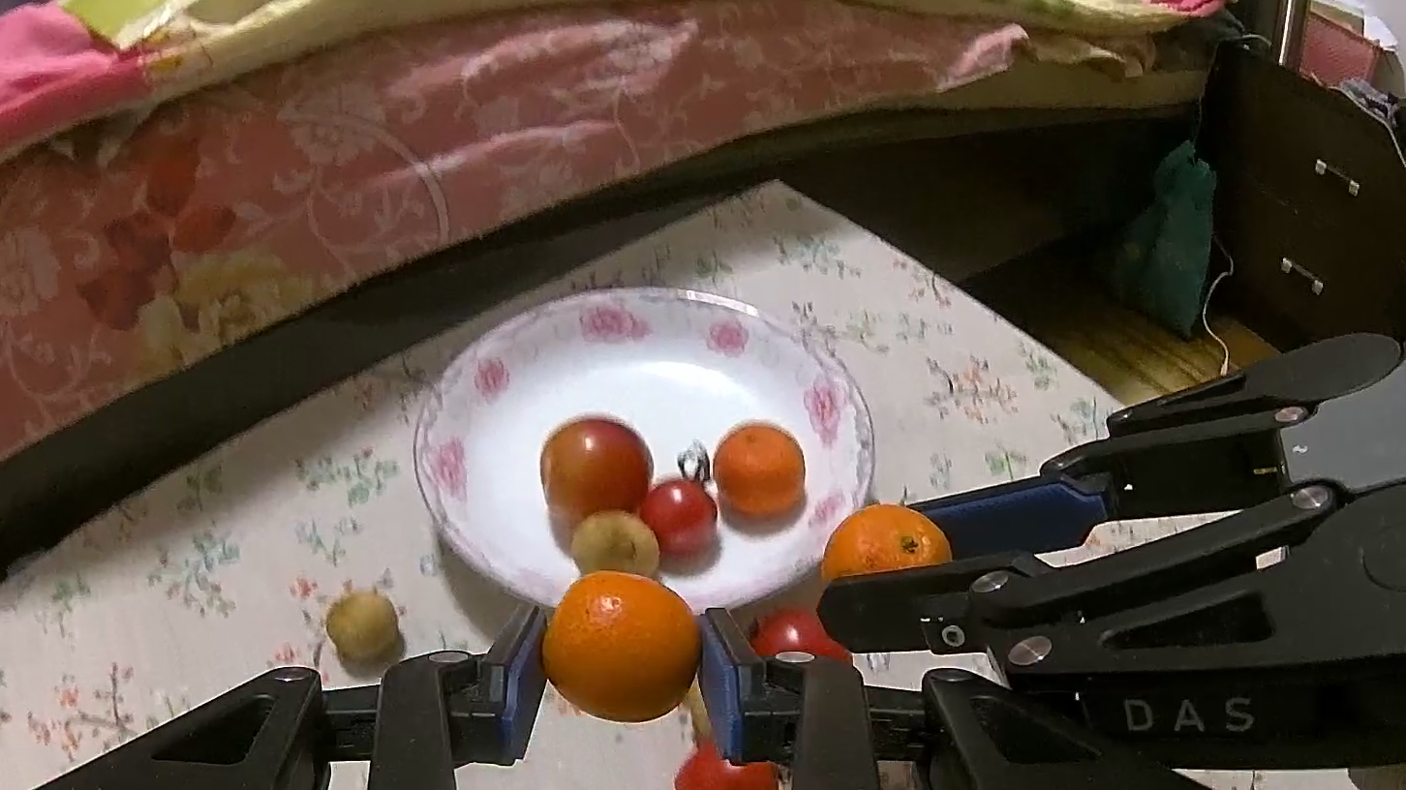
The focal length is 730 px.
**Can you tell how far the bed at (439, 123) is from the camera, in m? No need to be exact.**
0.31 meters

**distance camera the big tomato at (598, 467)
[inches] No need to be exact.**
10 inches

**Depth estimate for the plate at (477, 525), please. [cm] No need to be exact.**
26 centimeters

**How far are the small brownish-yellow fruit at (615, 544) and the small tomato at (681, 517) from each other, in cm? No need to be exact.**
3 centimeters

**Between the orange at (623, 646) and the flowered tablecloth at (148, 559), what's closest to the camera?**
The orange

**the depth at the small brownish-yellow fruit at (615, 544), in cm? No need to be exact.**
24 centimeters

